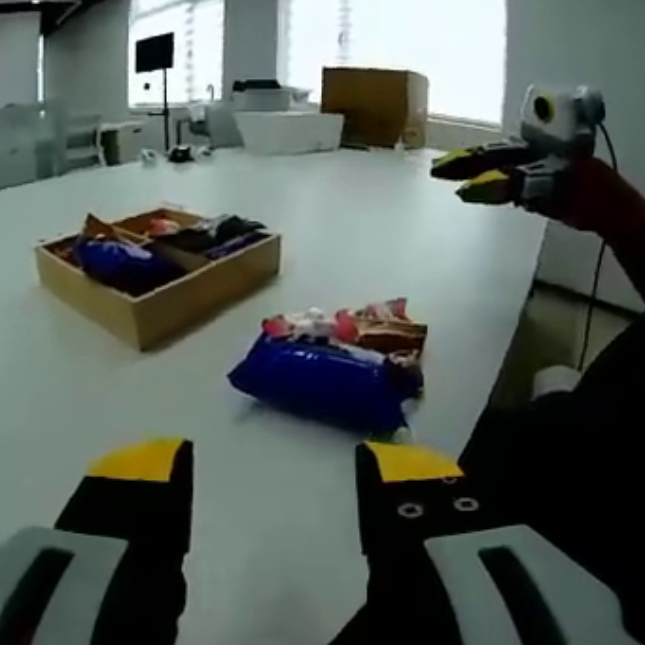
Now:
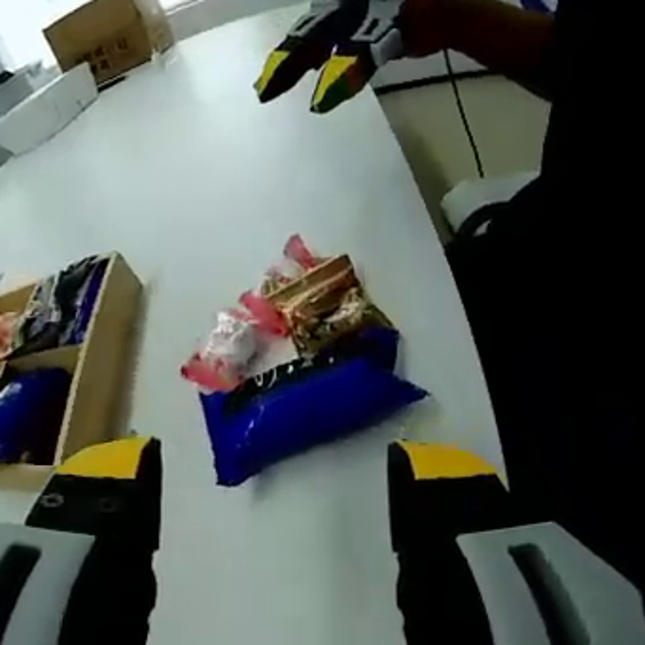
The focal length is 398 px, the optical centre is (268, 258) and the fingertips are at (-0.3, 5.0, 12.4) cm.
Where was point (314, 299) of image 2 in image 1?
[384, 336]
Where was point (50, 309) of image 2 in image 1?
[211, 227]
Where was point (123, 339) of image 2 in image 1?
[240, 285]
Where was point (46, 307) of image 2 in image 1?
[207, 229]
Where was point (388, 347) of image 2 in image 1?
[408, 384]
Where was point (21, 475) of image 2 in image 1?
[103, 296]
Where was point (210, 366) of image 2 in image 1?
[284, 325]
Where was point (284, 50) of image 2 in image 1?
[468, 151]
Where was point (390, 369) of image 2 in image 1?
[399, 400]
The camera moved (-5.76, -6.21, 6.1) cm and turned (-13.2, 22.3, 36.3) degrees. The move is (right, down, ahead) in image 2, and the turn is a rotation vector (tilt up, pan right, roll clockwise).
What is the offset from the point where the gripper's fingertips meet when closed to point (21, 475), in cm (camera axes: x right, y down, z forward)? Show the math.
Match in image 1: (103, 296)
Lens distortion: too large to triangulate
Depth by eye: about 19.9 cm
Right of the camera: about -16.6 cm
Down from the camera: about 14.6 cm
Offset = (right, down, depth) - fingertips = (-16.6, 14.6, 19.9) - (-0.3, 5.0, 12.4) = (-16.3, 9.6, 7.5) cm
Between the fingers? no
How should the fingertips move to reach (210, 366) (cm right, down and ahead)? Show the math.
Match in image 1: (284, 325)
Lens distortion: small
With the camera's turn undone = (284, 325) rotated by (13.2, -22.3, -36.3) degrees = (144, 265)
Parallax in y = 265 - 366 = -101 px
Pixels from centre = 265 - 258 = 7 px
Depth = (focal length * move down - pixels from centre * move ahead) / parallax = (398 * (-6.21) - 7 * 6.1) / (-101) = (-2471.58 - 42.7) / (-101) = -2514.28 / (-101) = 24.9 cm
Right of the camera: about -3.7 cm
Down from the camera: about 6.9 cm
Offset = (right, down, depth) - fingertips = (-3.7, 6.9, 24.9) - (-0.3, 5.0, 12.4) = (-3.4, 1.9, 12.5) cm
Between the fingers? no
